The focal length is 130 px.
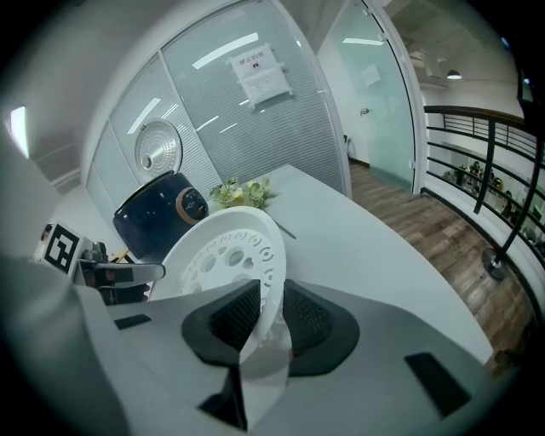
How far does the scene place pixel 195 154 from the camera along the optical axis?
3.266ft

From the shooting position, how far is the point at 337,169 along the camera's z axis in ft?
3.41

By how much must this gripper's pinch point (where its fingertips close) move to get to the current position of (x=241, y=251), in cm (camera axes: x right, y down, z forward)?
(-3.4, -0.5, 6.8)

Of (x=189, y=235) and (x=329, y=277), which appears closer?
(x=329, y=277)

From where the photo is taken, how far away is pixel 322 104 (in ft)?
2.49

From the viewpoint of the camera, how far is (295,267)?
0.601 feet

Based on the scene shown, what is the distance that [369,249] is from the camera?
0.505 ft

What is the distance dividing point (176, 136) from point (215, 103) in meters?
0.76

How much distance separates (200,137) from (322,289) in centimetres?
128.6

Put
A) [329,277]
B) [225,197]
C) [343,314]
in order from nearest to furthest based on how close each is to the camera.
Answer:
[343,314] → [329,277] → [225,197]

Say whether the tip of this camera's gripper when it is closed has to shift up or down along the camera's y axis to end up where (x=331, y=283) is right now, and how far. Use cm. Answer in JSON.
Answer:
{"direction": "down", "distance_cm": 3.0}

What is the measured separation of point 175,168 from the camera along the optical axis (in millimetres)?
403

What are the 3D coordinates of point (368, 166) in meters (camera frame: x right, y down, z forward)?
(1.749, -0.913, 1.895)

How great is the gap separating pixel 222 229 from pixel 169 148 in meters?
0.44

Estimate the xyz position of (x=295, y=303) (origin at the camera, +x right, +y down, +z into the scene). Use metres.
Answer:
(0.019, 0.066, 0.087)

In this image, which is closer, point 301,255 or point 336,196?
point 301,255

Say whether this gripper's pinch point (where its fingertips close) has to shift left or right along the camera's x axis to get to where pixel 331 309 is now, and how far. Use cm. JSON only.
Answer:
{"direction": "right", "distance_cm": 4.0}

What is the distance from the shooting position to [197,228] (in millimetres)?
196

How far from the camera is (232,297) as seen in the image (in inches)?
2.91

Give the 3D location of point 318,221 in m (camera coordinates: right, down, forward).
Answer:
(0.095, 0.009, 0.246)

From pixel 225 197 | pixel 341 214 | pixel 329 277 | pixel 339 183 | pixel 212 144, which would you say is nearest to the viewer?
pixel 329 277

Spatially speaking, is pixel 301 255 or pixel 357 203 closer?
pixel 301 255

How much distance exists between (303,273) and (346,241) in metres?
0.08

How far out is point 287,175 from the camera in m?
0.59

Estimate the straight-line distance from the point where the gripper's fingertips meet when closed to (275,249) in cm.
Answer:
2.9

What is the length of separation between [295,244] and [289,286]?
0.13 metres

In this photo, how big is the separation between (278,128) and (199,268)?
1063mm
